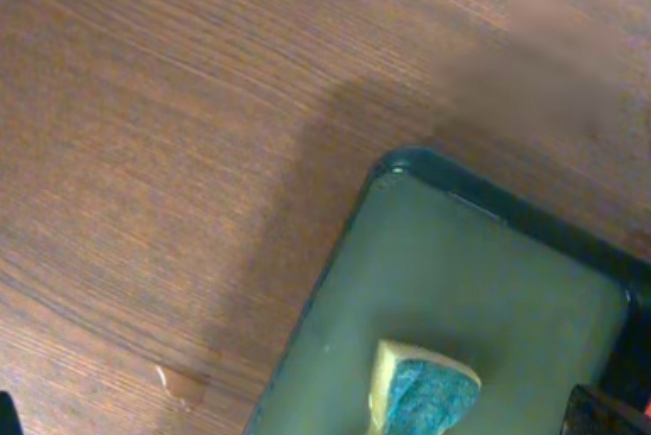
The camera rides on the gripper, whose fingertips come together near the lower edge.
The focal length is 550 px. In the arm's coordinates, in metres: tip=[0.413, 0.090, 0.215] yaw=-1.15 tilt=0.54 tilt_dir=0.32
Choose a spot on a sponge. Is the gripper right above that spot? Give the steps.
Sponge: at (413, 427)
Spot straight below the gripper: (270, 312)
Gap right in the picture ≈ 0.078 m
Gap up in the picture ≈ -0.059 m
Picture right, in the arm's axes = (cos(yaw), sin(yaw)) = (cos(-1.15), sin(-1.15)) = (0.408, -0.913)
Picture up, in the arm's axes = (-sin(yaw), cos(yaw)) = (0.913, 0.408)
Move = gap right * picture right + gap up * picture up = 0.078 * (0.408, -0.913) + (-0.059) * (0.913, 0.408) = (-0.022, -0.095) m
Target = tip + move = (0.413, 0.090) + (-0.022, -0.095) = (0.391, -0.005) m
Length of the move = sqrt((-0.022)^2 + (-0.095)^2) = 0.098 m
Lined up (within 0.02 m)? 0.098 >= 0.02, so no
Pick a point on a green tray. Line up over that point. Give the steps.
Green tray: at (481, 291)
Spot straight below the gripper: (270, 312)
Gap right in the picture ≈ 0.124 m
Gap up in the picture ≈ 0.013 m
Picture right, in the arm's axes = (cos(yaw), sin(yaw)) = (cos(-1.15), sin(-1.15)) = (0.408, -0.913)
Picture up, in the arm's axes = (-sin(yaw), cos(yaw)) = (0.913, 0.408)
Move = gap right * picture right + gap up * picture up = 0.124 * (0.408, -0.913) + 0.013 * (0.913, 0.408) = (0.062, -0.108) m
Target = tip + move = (0.413, 0.090) + (0.062, -0.108) = (0.475, -0.018) m
Length of the move = sqrt(0.062^2 + (-0.108)^2) = 0.125 m
Lined up before the move (within 0.02 m)? 0.125 >= 0.02, so no
